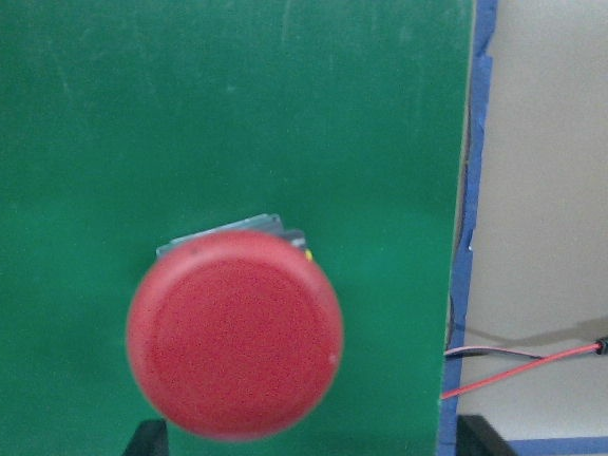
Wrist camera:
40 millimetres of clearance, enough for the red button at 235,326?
nope
